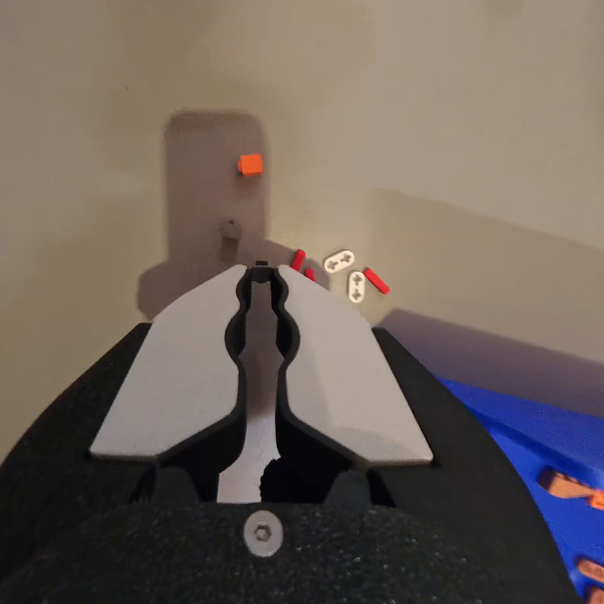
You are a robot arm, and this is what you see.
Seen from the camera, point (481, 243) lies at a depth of 19 cm.
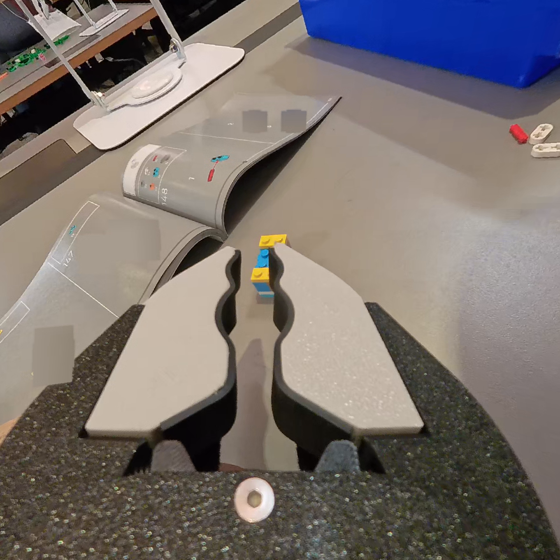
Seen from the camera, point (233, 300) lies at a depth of 10 cm.
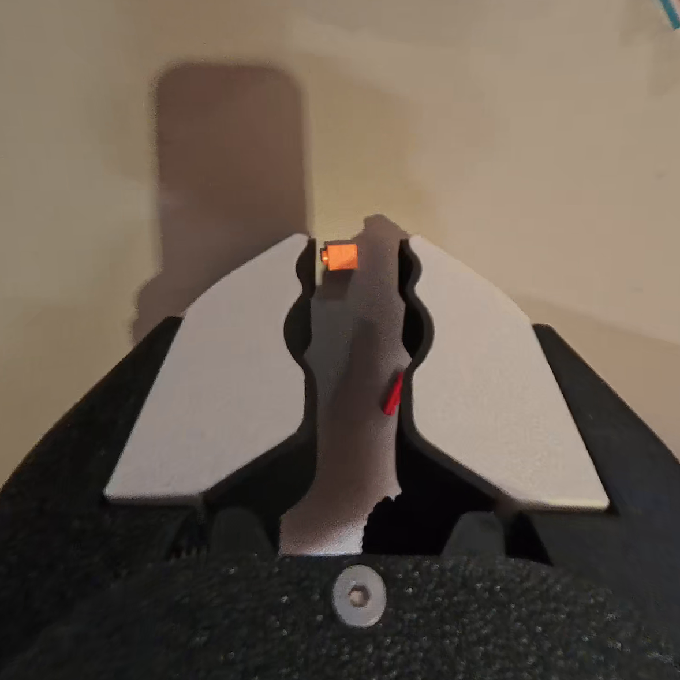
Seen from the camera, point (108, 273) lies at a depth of 15 cm.
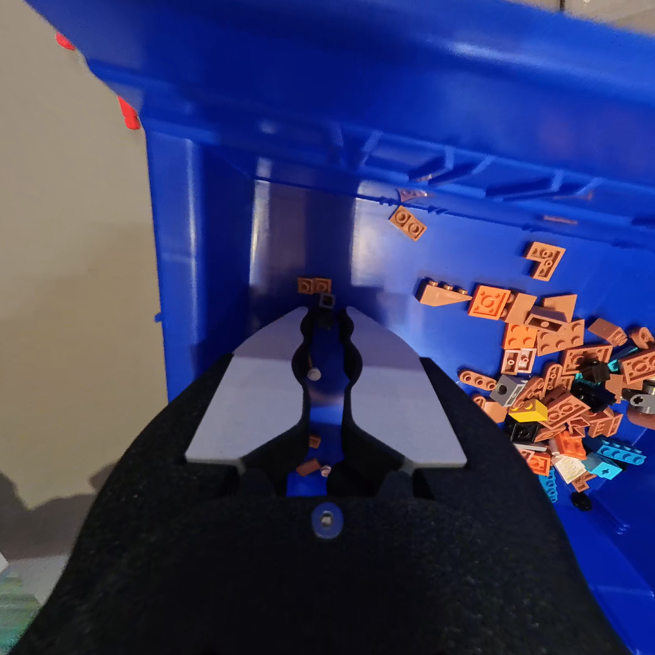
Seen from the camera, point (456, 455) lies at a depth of 7 cm.
